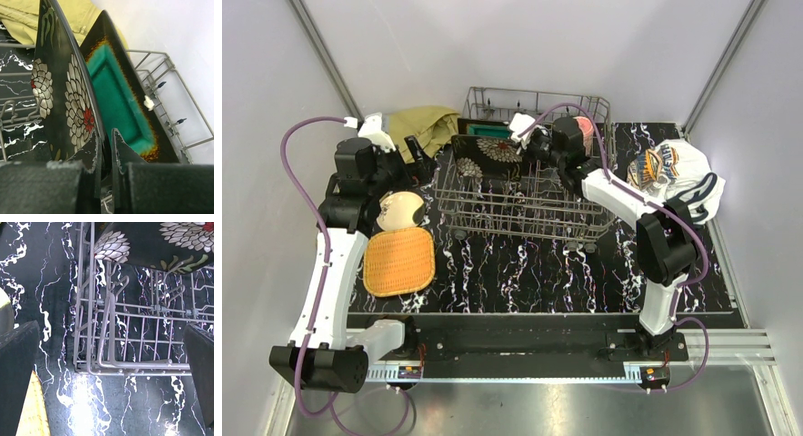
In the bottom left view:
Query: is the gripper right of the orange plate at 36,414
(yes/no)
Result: yes
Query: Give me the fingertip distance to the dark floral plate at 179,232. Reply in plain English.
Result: Right now, the dark floral plate at 179,232 is 23.2 cm from the gripper tips.
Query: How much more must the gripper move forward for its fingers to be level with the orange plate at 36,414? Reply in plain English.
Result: To be level with the orange plate at 36,414, the gripper must still advance 2.6 cm.
